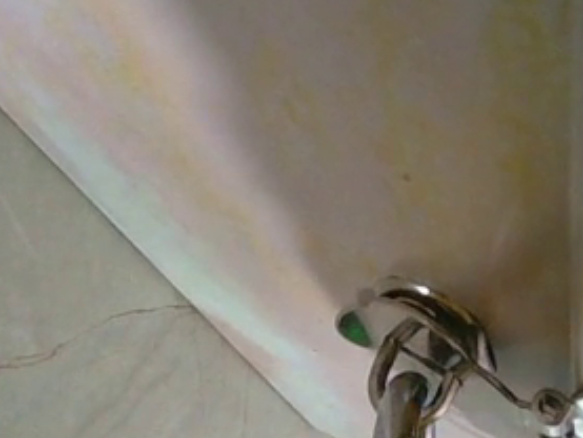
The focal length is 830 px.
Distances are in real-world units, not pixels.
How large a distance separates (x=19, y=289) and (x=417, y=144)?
2.70 inches

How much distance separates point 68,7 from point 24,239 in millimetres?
44

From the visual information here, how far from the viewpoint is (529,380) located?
0.286ft

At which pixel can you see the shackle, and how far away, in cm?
(403, 424), 7.7 cm

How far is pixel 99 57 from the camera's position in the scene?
0.078m

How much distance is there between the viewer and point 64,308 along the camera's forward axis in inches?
4.68

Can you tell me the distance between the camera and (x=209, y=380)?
0.511 feet

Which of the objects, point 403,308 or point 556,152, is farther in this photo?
point 403,308

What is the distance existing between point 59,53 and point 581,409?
0.205ft

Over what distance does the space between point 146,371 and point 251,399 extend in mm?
39

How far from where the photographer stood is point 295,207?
3.28 inches

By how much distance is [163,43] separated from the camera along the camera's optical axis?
0.070m

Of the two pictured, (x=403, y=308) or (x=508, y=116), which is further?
(x=403, y=308)

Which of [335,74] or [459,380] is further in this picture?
[459,380]

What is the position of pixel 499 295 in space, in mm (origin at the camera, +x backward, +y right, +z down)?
(-74, 19, 7)

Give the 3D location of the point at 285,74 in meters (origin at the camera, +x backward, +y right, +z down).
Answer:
(-0.063, 0.000, -0.011)

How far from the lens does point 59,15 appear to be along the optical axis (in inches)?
2.97

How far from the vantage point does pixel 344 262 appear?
0.288 feet
